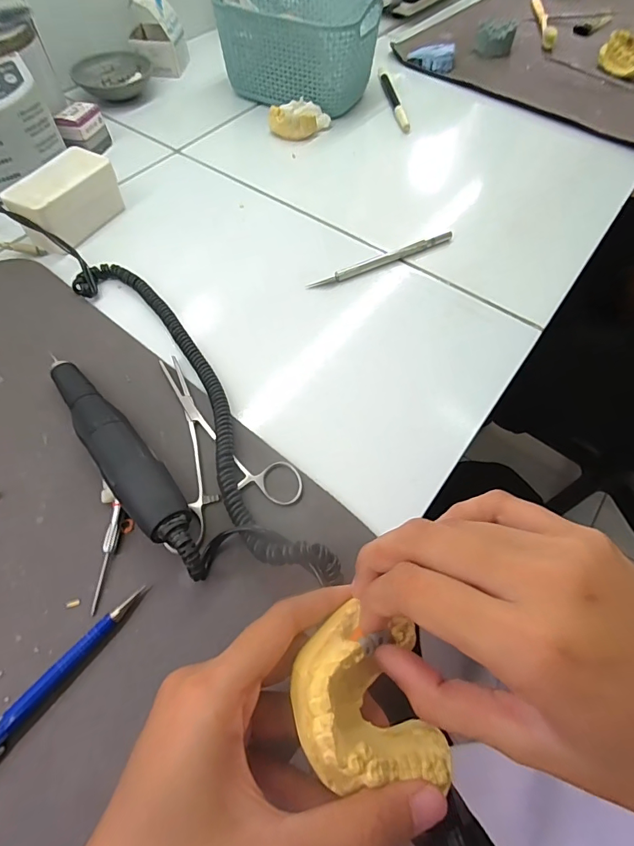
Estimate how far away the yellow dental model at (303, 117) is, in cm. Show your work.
Opposite edges: (268, 120), (331, 120)
Actual span across the view ≈ 6.7 cm
Span in pixels = 331 − 268 = 63 px
Focal length ≈ 430 px
Distance = focal length × actual span / span in pixels = 430 × 6.7 / 63 = 45.7 cm
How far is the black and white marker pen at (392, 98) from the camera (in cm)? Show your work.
Opposite edges: (380, 70), (408, 133)
Actual span across the view ≈ 8.1 cm
Span in pixels = √((408 − 380)² + (133 − 70)²) = 69 px
Distance = focal length × actual span / span in pixels = 430 × 8.1 / 69 = 50.5 cm
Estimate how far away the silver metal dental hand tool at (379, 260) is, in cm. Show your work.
Opposite edges: (308, 288), (452, 235)
Actual span across the view ≈ 12.9 cm
Span in pixels = √((452 − 308)² + (288 − 235)²) = 153 px
Distance = focal length × actual span / span in pixels = 430 × 12.9 / 153 = 36.3 cm
